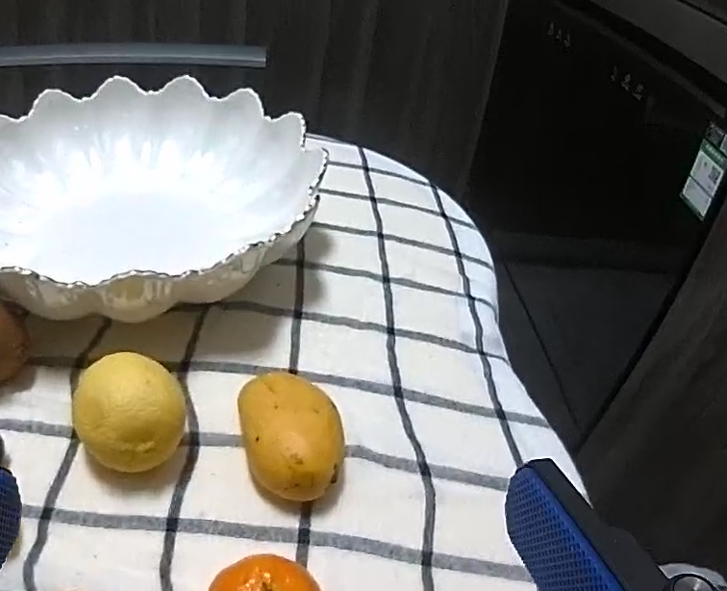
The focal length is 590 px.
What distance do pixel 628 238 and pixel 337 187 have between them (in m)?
0.348

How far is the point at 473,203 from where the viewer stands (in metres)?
1.099

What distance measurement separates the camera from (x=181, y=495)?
0.266 meters

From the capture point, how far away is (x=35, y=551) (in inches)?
8.73

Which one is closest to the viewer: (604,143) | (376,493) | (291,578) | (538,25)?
(291,578)

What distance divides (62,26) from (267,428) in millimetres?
911

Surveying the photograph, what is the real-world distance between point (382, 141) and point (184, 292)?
0.836 m

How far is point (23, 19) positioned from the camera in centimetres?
82.4

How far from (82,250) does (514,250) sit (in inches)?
27.70

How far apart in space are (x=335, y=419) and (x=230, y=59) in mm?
830

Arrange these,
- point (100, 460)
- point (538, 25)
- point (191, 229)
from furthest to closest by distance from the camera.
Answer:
point (538, 25) → point (191, 229) → point (100, 460)

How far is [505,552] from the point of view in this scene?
0.272m

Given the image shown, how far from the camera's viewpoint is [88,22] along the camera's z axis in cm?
85.5

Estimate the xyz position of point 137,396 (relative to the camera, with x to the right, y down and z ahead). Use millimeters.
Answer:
(-99, 45, 247)

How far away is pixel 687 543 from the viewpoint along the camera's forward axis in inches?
18.68

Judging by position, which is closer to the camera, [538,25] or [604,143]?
[604,143]

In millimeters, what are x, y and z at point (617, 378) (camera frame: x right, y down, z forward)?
(298, 95, 641)

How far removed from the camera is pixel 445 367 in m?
0.366

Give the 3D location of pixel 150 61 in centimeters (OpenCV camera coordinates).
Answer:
(-35.4, -40.5, 91.4)

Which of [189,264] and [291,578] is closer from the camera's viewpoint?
[291,578]

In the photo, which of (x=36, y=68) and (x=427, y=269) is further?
(x=36, y=68)

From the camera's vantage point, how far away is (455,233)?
485 mm

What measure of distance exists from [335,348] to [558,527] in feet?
0.912
